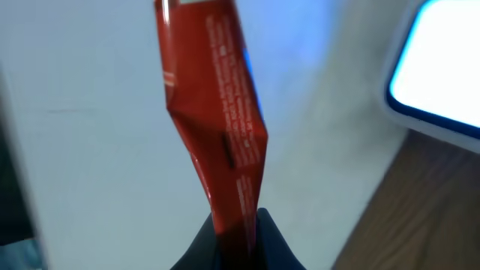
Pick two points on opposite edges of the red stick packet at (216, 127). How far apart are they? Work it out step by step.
Physical size ≈ 2.1 cm
Edges: (182, 136), (261, 117)
Size in the image = √((261 - 182)² + (136 - 117)²) = 81 px
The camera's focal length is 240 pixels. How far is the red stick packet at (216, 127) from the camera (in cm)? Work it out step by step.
Distance from the camera = focal length · physical size / size in the image = 240 · 2.1 / 81 = 6.2 cm
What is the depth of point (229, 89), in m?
0.061
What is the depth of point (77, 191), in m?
0.231
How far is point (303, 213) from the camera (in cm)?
29.5
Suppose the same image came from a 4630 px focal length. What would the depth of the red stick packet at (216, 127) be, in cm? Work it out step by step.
Distance from the camera = focal length · physical size / size in the image = 4630 · 2.1 / 81 = 120.0 cm
